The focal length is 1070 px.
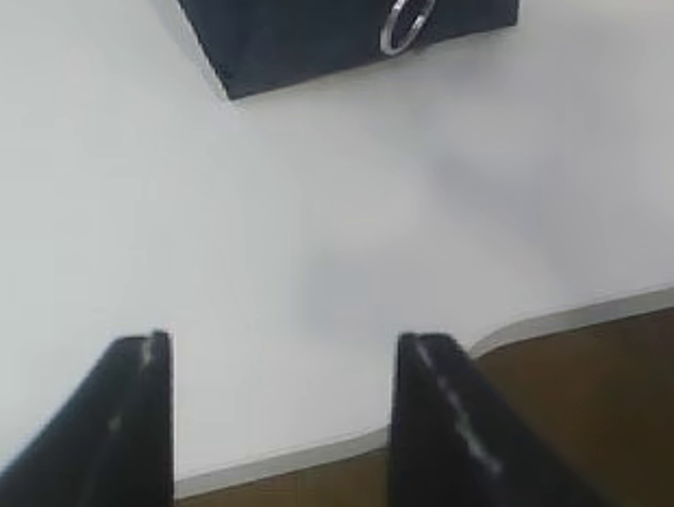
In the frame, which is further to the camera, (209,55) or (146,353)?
(209,55)

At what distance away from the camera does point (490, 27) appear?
389 mm

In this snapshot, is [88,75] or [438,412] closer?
[438,412]

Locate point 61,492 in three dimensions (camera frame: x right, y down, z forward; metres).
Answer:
(-0.021, 0.018, 0.085)

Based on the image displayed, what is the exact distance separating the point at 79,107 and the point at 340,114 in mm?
93

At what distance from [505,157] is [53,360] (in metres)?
0.167

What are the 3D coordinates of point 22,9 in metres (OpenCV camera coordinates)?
(-0.118, -0.091, 0.390)

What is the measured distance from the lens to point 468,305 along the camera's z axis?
35.1cm

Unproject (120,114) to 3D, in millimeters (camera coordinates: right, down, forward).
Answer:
(-77, -49, 372)

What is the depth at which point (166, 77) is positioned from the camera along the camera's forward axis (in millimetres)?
381

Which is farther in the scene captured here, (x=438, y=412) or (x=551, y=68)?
(x=551, y=68)

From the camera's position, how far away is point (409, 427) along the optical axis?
0.355ft

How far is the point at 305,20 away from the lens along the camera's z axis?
34.7cm

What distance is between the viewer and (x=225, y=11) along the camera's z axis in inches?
13.98

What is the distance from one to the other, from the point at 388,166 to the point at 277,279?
5.8cm

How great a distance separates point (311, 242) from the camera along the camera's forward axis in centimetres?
35.5

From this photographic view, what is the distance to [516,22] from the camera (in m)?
0.396

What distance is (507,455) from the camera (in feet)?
0.306

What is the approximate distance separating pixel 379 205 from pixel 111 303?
0.095 metres

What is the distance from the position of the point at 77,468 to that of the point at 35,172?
0.286 m
